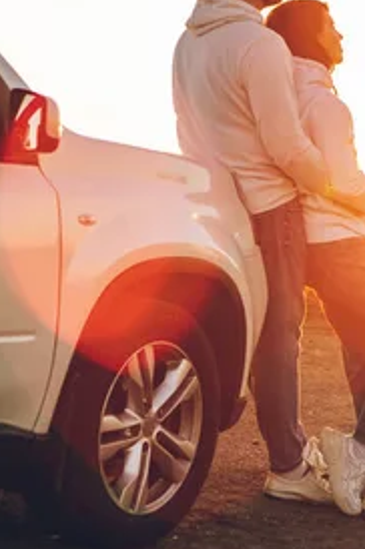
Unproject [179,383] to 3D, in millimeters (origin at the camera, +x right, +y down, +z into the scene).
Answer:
(-10, 387, 4843)

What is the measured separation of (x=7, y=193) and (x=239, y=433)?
3.54 m

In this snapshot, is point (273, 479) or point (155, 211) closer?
point (155, 211)

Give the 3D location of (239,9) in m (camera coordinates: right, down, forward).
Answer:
(0.23, -1.09, 5.48)

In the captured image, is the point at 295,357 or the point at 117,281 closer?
the point at 117,281

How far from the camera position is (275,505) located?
18.4ft

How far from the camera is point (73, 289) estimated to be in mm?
4382

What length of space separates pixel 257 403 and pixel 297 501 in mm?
455

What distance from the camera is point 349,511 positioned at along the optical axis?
551 cm

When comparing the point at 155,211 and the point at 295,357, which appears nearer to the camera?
the point at 155,211

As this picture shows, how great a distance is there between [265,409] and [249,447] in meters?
1.40

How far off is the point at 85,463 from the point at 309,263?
159 centimetres

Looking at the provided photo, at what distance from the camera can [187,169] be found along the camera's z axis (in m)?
5.04

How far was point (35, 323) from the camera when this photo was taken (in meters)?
4.30

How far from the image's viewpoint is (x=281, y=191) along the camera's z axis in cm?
545

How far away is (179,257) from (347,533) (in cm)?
129

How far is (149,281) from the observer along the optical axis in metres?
4.74

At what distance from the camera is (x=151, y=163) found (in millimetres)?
4819

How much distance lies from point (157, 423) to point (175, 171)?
0.92m

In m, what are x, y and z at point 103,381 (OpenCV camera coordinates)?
(-0.26, 0.35, 4.51)

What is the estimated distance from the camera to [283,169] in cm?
534
